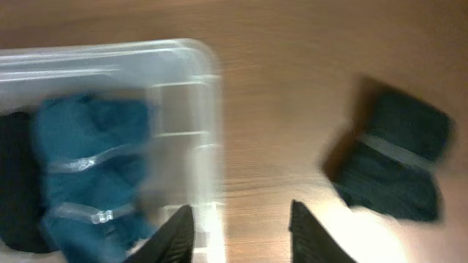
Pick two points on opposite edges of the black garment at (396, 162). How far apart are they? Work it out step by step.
True size: about 15.1 cm
Edges: (384, 212), (412, 98)
Size in pixels = sqrt((412 - 384)^2 + (212 - 98)^2) = 117 px
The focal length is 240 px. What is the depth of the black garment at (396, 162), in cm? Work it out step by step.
Distance from the camera = focal length * true size / size in pixels = 240 * 15.1 / 117 = 31.0 cm
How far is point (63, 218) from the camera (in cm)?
28.1
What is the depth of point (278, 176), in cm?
33.7
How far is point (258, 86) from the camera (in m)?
0.329
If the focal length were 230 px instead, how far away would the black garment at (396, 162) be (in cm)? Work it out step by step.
Distance from the camera = focal length * true size / size in pixels = 230 * 15.1 / 117 = 29.7 cm
